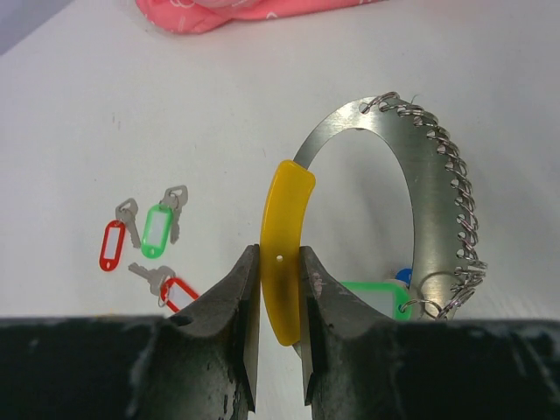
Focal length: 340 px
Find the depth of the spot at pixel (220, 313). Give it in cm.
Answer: 7.9 centimetres.
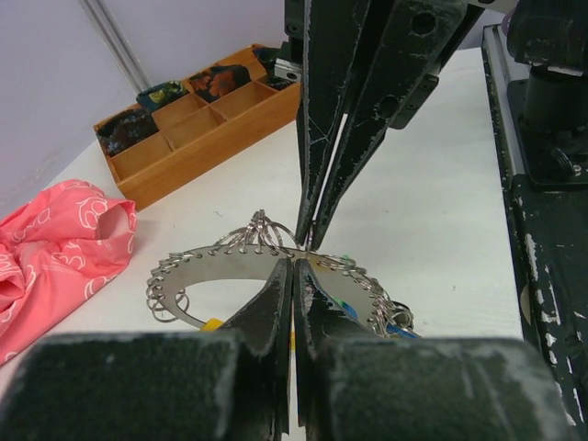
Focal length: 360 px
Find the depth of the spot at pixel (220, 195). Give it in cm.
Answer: 45.9 centimetres.
